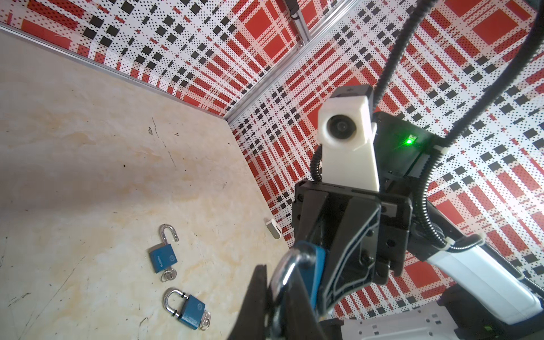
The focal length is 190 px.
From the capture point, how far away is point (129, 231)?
1.056 feet

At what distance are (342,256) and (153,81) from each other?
71.2 cm

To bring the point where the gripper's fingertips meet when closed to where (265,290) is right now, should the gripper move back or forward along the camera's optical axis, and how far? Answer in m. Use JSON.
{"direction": "back", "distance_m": 0.018}

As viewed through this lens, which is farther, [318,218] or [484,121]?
[484,121]

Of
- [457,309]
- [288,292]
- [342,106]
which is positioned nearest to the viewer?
[288,292]

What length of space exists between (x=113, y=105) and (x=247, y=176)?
42.9 cm

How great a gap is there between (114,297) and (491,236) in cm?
86.2

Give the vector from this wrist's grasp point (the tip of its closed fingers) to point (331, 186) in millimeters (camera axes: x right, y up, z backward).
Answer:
(51, 35, -81)

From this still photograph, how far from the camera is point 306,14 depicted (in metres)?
0.657

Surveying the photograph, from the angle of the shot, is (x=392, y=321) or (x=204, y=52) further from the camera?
(x=204, y=52)

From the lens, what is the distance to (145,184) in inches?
15.32

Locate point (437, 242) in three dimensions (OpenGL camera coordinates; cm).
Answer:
(18.0, -7.7, -21.3)

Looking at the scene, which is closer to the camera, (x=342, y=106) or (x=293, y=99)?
(x=342, y=106)

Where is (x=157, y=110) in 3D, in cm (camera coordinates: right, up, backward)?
(-32.8, 14.8, -53.0)

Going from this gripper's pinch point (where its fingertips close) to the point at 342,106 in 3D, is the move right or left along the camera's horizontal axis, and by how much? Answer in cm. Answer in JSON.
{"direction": "right", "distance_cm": 4.6}

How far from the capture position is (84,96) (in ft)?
1.258

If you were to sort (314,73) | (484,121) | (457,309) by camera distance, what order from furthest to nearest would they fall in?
(314,73) > (484,121) > (457,309)

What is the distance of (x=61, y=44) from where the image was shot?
1.387ft

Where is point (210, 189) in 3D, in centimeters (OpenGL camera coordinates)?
(-18.2, -5.5, -53.4)

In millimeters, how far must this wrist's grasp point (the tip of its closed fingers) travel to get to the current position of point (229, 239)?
433

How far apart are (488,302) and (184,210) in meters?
0.531

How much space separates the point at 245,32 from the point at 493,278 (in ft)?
2.478

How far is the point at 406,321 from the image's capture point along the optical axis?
34.9cm

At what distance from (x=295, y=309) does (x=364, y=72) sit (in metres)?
0.776

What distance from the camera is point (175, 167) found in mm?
475

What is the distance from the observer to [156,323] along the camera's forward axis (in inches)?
11.34

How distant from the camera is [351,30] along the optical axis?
70.1cm
